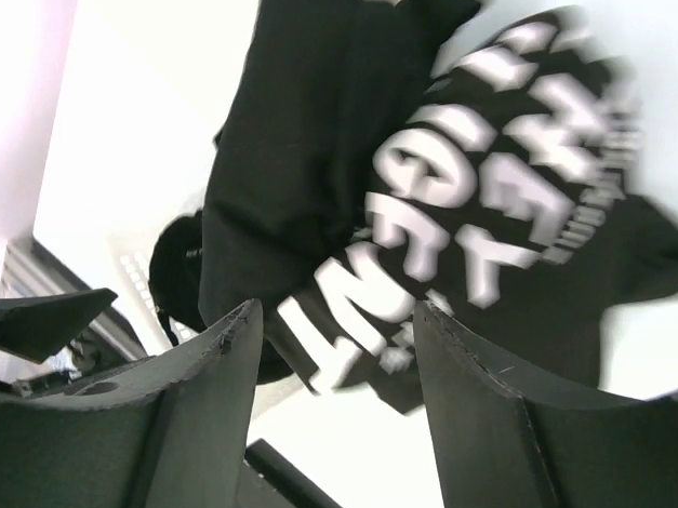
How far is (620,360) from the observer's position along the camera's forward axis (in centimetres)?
30.8

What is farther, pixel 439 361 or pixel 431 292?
pixel 431 292

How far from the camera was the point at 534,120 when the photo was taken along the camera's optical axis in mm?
194

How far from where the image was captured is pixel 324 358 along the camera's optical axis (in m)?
0.21

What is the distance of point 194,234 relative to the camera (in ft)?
1.44

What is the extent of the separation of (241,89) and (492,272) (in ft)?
0.49

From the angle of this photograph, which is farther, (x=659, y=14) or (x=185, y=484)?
(x=659, y=14)

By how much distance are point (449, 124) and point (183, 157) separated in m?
0.38

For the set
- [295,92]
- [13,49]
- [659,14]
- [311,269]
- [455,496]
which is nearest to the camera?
[455,496]

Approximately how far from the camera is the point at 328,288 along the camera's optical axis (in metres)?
0.20

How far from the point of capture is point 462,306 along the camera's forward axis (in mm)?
208

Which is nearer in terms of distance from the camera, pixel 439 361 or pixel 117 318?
pixel 439 361

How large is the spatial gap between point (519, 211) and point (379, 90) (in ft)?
0.29

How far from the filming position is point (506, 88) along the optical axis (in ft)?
0.63

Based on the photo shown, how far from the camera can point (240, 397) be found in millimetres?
117

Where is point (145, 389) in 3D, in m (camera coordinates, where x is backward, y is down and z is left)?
(-0.073, 0.024, 0.034)

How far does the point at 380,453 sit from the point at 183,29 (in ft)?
1.63

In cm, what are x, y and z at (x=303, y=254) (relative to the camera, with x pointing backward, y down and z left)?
(-21.3, 0.0, 1.8)

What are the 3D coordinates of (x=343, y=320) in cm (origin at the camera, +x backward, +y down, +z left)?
(-20.3, 3.2, -0.2)

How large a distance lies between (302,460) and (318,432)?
4.4cm

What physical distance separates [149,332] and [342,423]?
0.21m

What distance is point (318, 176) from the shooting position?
0.656ft

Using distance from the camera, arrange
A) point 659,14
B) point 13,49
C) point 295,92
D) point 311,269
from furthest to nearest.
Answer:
point 13,49, point 659,14, point 311,269, point 295,92
